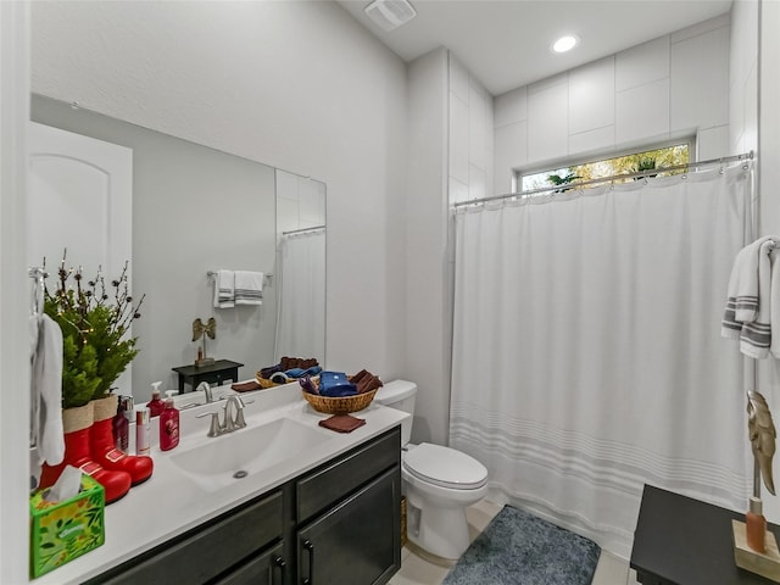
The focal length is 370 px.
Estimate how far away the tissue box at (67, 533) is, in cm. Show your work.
Edges: (90, 476), (32, 579)
Real size ≈ 24.2 cm
Apparent size = sqrt((90 - 32)^2 + (579 - 476)^2) = 118 px
Depth = focal length * real size / apparent size = 370 * 24.2 / 118 = 75.9 cm
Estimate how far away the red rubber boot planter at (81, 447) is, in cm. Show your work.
Edges: (63, 411), (123, 497)
Real size ≈ 27.4 cm
Apparent size = sqrt((123 - 63)^2 + (497 - 411)^2) = 105 px
Depth = focal length * real size / apparent size = 370 * 27.4 / 105 = 96.6 cm
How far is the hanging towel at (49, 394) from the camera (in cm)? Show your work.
Edges: (48, 316), (48, 465)
Real size ≈ 30.0 cm
Apparent size = 465 - 316 = 149 px
Depth = focal length * real size / apparent size = 370 * 30.0 / 149 = 74.5 cm
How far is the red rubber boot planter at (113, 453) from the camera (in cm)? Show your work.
Edges: (94, 400), (140, 484)
Real size ≈ 27.1 cm
Apparent size = sqrt((140 - 94)^2 + (484 - 400)^2) = 96 px
Depth = focal length * real size / apparent size = 370 * 27.1 / 96 = 104.4 cm
